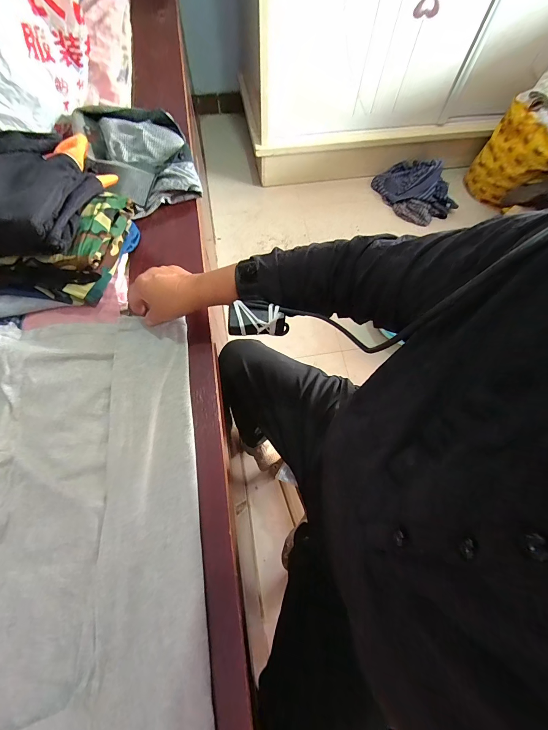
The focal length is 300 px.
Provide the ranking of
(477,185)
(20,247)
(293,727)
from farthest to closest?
(477,185) → (293,727) → (20,247)

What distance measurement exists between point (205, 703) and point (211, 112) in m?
2.459

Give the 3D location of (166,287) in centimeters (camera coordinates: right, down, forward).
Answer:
(-13.4, -9.7, 37.6)

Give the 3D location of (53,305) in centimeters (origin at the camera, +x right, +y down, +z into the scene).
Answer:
(-30.3, -8.2, 41.4)

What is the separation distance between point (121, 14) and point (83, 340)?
0.980 m

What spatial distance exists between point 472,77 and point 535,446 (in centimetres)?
203.0

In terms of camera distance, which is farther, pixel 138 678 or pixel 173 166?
pixel 173 166

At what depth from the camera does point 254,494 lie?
39.39 inches

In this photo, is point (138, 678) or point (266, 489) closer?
point (138, 678)

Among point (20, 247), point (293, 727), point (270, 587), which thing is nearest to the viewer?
point (20, 247)

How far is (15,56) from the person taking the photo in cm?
47.1

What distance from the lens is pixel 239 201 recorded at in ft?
4.866

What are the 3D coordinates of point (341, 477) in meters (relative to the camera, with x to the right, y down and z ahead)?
(0.060, 0.102, 0.271)

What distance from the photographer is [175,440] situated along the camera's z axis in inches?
15.02

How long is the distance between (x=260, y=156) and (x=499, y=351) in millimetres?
1591

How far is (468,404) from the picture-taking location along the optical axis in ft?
0.614

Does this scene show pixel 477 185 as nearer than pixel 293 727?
No

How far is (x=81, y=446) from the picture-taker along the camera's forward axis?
0.364 m

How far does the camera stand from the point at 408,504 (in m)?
0.203

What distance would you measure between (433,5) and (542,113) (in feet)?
2.165

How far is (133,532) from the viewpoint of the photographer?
33.8 centimetres

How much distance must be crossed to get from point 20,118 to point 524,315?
762mm

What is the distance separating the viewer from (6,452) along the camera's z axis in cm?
34.4
